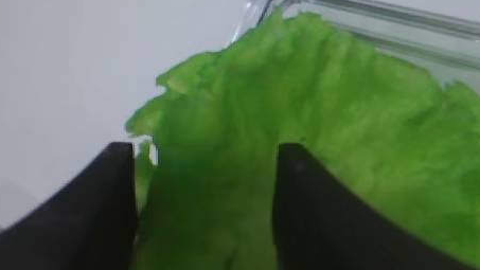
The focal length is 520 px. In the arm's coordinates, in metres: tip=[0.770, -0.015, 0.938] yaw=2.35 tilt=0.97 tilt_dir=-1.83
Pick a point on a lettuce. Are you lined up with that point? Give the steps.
Lettuce: pixel (332, 157)
Spot straight below the gripper: (212, 220)
Gap right in the image ≈ 0.014 m
Gap up in the image ≈ 0.021 m
Image right, in the arm's axes = (cos(yaw), sin(yaw)) = (cos(2.35), sin(2.35)) = (-0.703, 0.711)
Image up, in the arm's axes = (-sin(yaw), cos(yaw)) = (-0.711, -0.703)
Move = gap right × image right + gap up × image up = 0.014 × (-0.703, 0.711) + 0.021 × (-0.711, -0.703) = (-0.025, -0.005) m
New position = tip + move = (0.770, -0.015) + (-0.025, -0.005) = (0.745, -0.020) m
Length of the move = √((-0.025)² + (-0.005)²) = 0.025 m
Lined up (within 0.02 m)? 0.025 ≥ 0.02, so no
